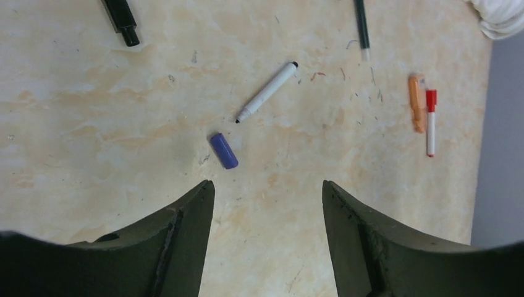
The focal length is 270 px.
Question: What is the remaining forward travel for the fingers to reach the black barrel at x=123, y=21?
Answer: 94 millimetres

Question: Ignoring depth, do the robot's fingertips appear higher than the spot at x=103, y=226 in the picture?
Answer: yes

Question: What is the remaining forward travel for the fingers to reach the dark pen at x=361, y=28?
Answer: 223 millimetres

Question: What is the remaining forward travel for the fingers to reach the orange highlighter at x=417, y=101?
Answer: 211 millimetres

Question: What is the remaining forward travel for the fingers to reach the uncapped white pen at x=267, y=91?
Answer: 114 millimetres

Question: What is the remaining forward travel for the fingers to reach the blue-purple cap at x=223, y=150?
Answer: 62 millimetres

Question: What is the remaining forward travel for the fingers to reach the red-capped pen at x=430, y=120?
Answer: 217 millimetres

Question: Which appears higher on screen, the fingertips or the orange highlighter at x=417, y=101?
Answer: the orange highlighter at x=417, y=101

